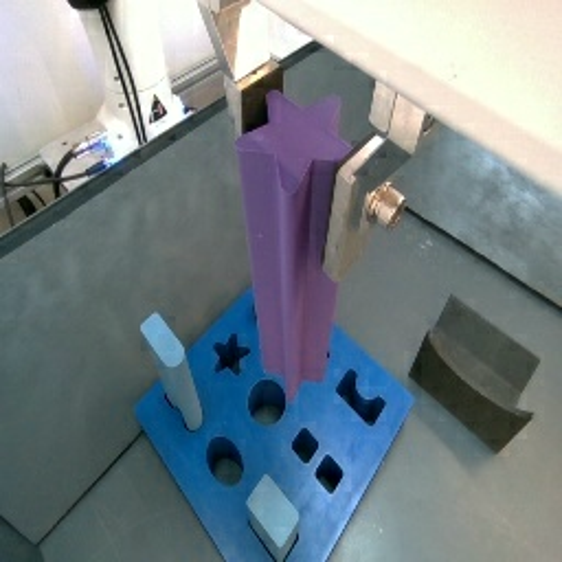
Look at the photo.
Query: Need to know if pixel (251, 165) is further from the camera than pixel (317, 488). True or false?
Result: False
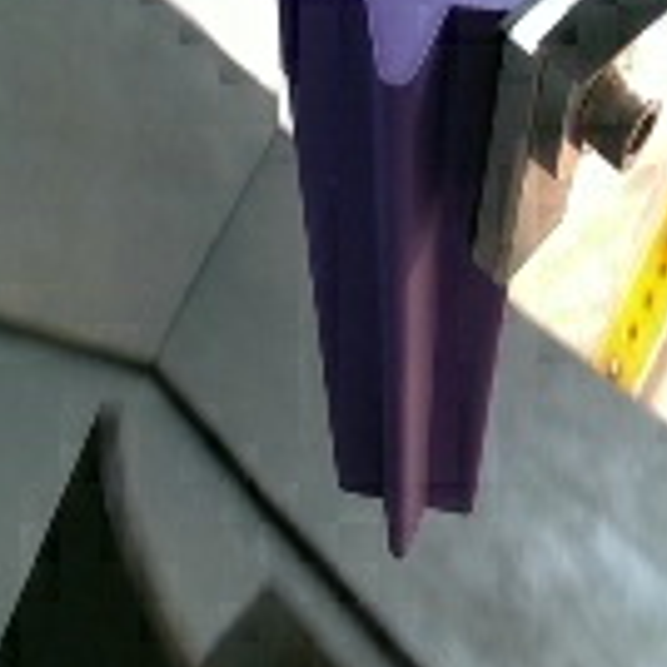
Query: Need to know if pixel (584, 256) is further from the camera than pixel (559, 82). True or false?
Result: True
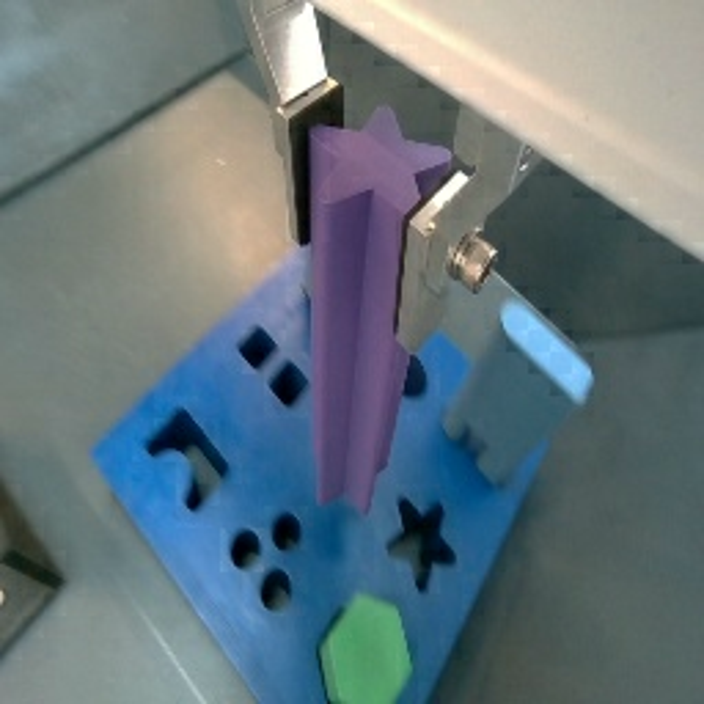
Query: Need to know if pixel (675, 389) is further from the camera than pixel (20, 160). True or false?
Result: False
